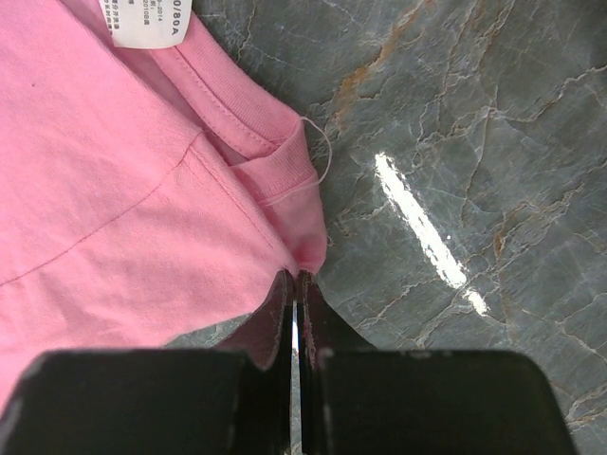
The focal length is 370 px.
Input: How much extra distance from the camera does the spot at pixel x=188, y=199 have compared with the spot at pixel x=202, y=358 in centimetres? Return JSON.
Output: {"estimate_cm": 12.1}
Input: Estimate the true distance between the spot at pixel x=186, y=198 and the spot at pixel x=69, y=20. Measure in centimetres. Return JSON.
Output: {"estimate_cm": 8.1}
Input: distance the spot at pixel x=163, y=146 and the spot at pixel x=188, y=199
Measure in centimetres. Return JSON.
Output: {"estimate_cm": 2.3}
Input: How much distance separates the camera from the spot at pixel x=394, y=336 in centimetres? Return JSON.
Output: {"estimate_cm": 16.6}
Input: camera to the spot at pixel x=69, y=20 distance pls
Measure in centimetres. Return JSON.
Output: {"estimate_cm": 14.2}
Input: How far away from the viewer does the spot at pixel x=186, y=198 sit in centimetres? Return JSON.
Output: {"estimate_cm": 15.5}
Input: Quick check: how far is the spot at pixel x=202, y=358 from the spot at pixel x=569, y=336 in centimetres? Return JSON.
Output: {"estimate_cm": 18.0}
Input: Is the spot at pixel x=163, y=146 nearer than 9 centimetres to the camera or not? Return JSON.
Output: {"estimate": false}
